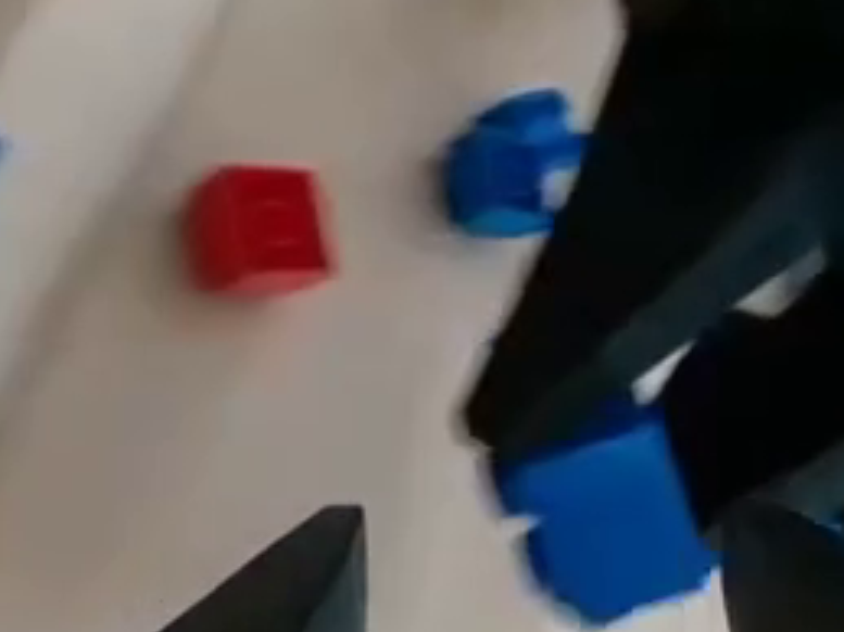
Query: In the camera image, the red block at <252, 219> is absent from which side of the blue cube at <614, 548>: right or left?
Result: Right.
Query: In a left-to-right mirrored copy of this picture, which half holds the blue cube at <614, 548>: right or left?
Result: Left.
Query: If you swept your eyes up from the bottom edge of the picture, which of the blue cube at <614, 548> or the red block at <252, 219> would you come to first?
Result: The blue cube.
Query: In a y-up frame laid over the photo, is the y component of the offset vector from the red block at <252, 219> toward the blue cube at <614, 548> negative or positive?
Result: Negative.
